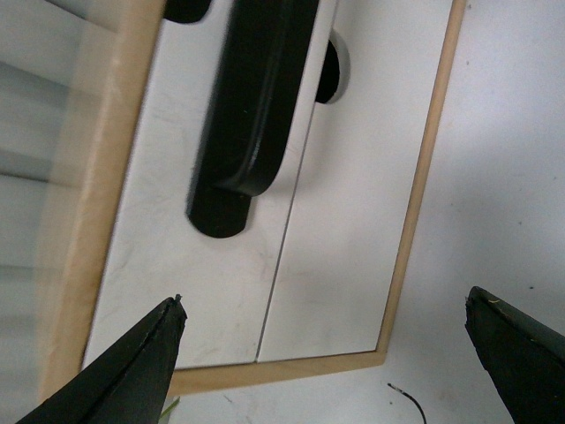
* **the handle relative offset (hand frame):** left by 2.0 centimeters, then up by 4.0 centimeters, then forward by 5.6 centimeters
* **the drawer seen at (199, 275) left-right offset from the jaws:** left by 4.4 centimeters
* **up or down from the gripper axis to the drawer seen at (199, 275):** down
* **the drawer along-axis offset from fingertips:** 4.1 centimeters
